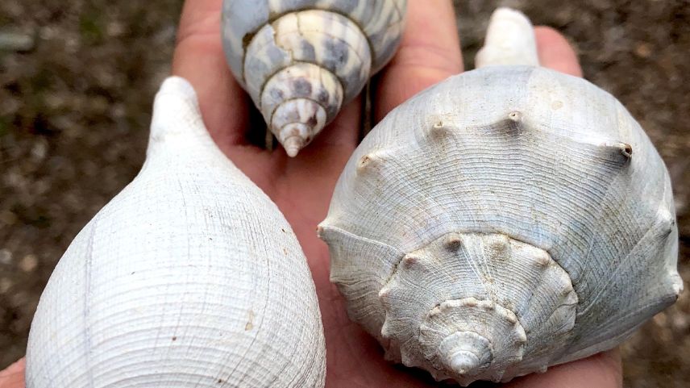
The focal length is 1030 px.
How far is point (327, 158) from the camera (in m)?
0.328
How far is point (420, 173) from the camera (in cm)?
24.6
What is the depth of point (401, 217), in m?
0.246
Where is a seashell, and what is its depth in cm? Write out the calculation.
Position in the image: (502, 223)
Opposite edges: (331, 268), (667, 181)
Size in the image = √((667 - 331)² + (268 - 181)²) = 347 px
Physical size ≈ 8.2 cm
Depth = focal length · physical size / size in the image = 1030 · 8.2 / 347 = 24.3 cm
